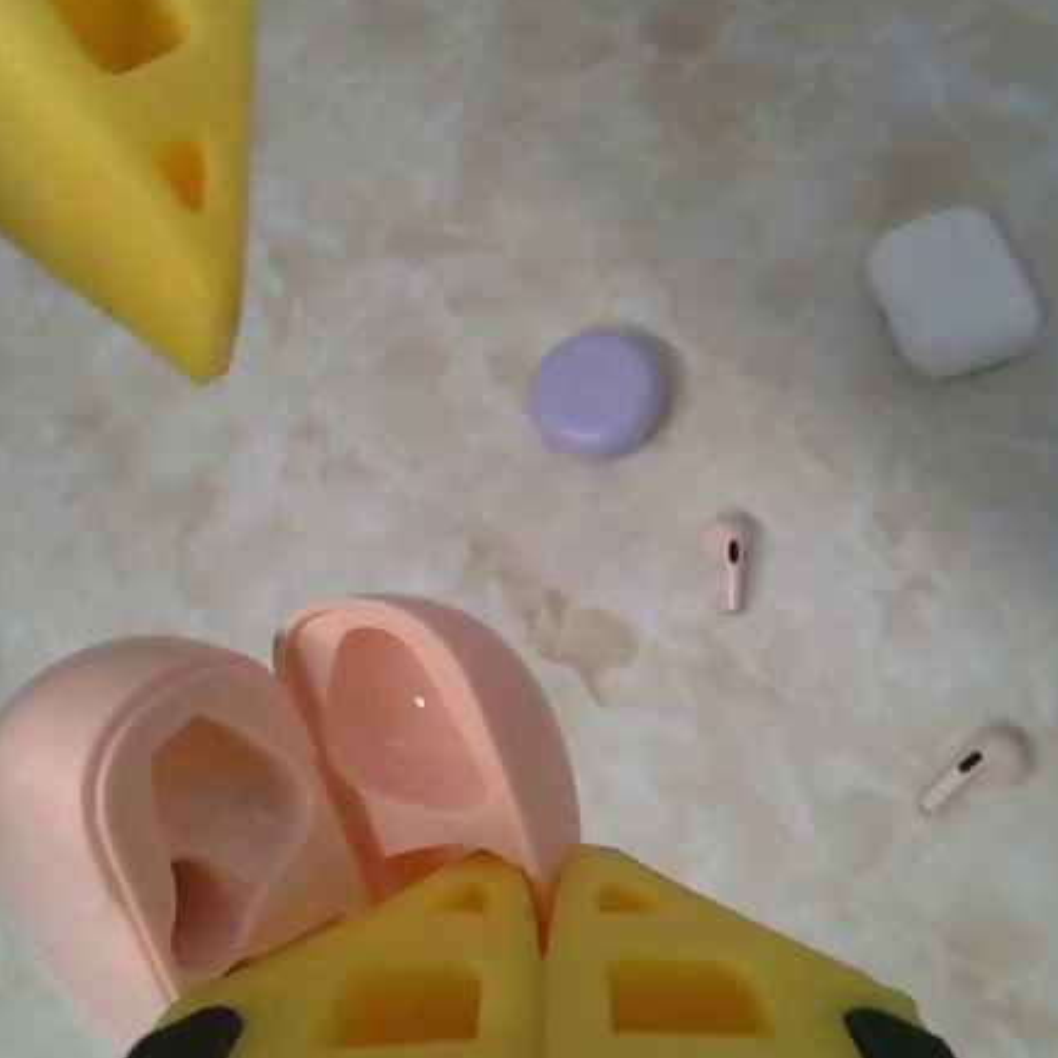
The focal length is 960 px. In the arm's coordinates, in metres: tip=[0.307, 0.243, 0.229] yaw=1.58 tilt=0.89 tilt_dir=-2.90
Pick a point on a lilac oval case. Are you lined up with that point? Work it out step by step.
Lilac oval case: at (598, 391)
Spot straight below the gripper: (740, 934)
Gap right in the picture ≈ -0.032 m
Gap up in the picture ≈ 0.180 m
Picture right, in the arm's axes = (cos(yaw), sin(yaw)) = (cos(1.58), sin(1.58)) = (-0.009, 1.000)
Picture up, in the arm's axes = (-sin(yaw), cos(yaw)) = (-1.000, -0.009)
Move = gap right × picture right + gap up × picture up = -0.032 × (-0.009, 1.000) + 0.180 × (-1.000, -0.009) = (-0.180, -0.034) m
Goal = tip + move = (0.307, 0.243) + (-0.180, -0.034) = (0.127, 0.209) m
Distance to move = √((-0.180)² + (-0.034)²) = 0.183 m
Lined up (within 0.02 m)? 0.183 ≥ 0.02, so no
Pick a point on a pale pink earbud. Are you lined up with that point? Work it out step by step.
Pale pink earbud: at (727, 532)
Spot straight below the gripper: (740, 934)
Gap right in the picture ≈ 0.008 m
Gap up in the picture ≈ 0.124 m
Picture right, in the arm's axes = (cos(yaw), sin(yaw)) = (cos(1.58), sin(1.58)) = (-0.009, 1.000)
Picture up, in the arm's axes = (-sin(yaw), cos(yaw)) = (-1.000, -0.009)
Move = gap right × picture right + gap up × picture up = 0.008 × (-0.009, 1.000) + 0.124 × (-1.000, -0.009) = (-0.124, 0.007) m
Goal = tip + move = (0.307, 0.243) + (-0.124, 0.007) = (0.183, 0.250) m
Distance to move = √((-0.124)² + 0.007²) = 0.124 m
Lined up (within 0.02 m)? 0.124 ≥ 0.02, so no
